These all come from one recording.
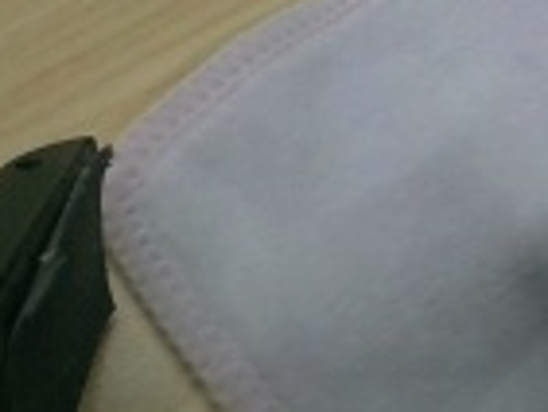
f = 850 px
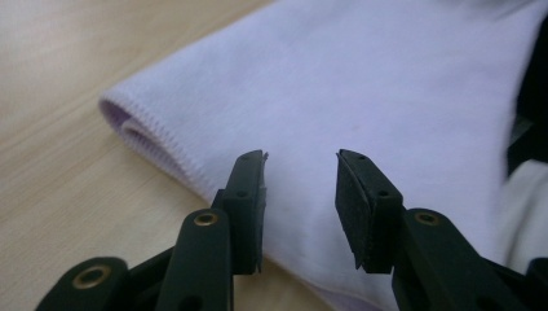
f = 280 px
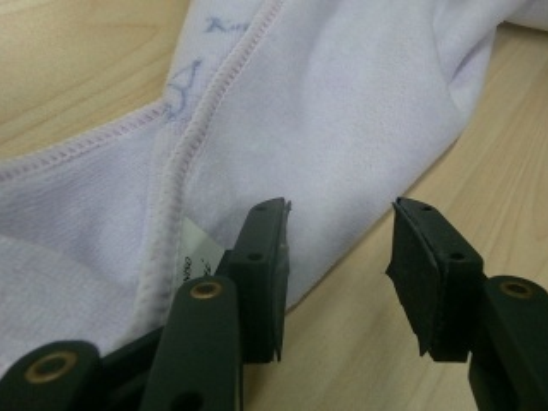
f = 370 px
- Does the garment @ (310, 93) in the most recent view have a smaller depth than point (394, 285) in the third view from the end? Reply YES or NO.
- NO.
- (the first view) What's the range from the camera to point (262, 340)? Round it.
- 11 cm.
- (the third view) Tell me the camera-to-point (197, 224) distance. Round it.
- 9 cm.
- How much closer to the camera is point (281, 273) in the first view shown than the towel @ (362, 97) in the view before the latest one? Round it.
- 12 cm.
